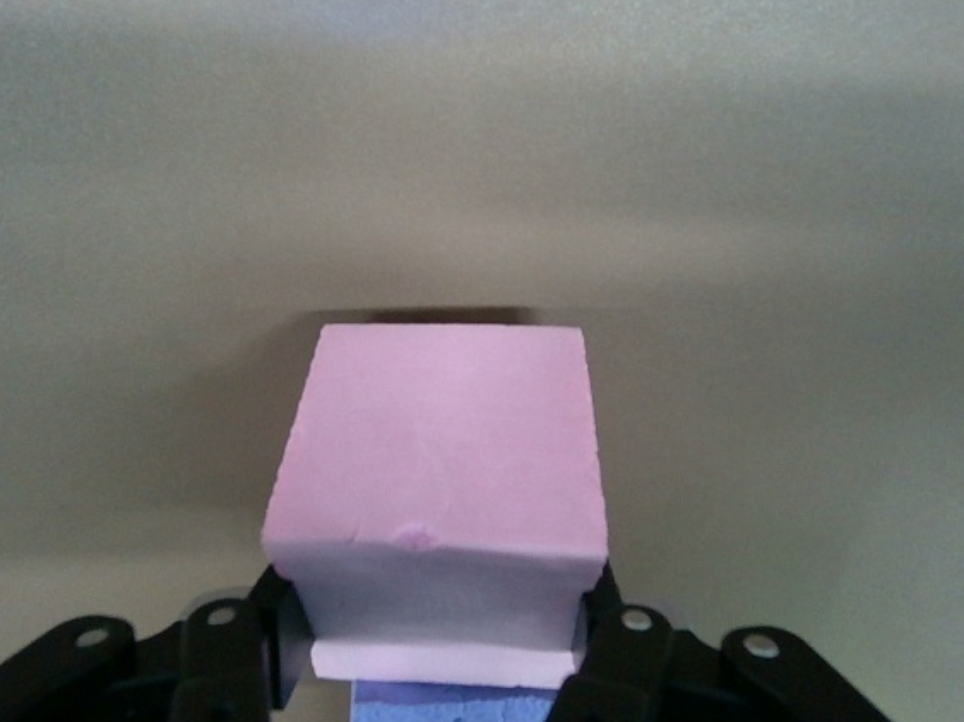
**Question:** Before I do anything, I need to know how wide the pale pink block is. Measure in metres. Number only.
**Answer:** 0.061

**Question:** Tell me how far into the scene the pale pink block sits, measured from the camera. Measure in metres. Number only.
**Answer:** 0.118

